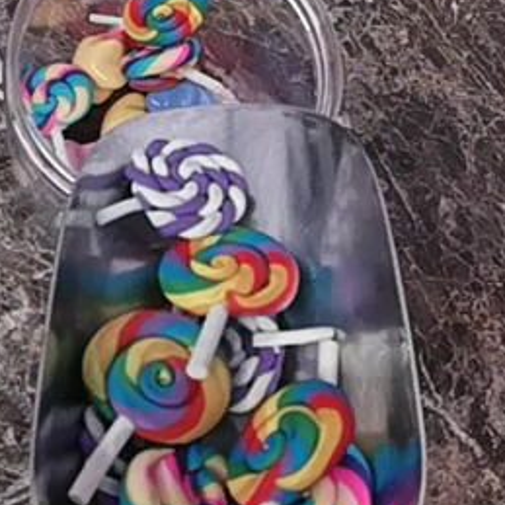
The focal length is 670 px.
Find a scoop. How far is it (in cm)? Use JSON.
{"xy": [318, 203], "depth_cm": 11.5}
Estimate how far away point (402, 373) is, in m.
0.103
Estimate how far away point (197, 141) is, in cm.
11.7
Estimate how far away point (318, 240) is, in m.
0.113
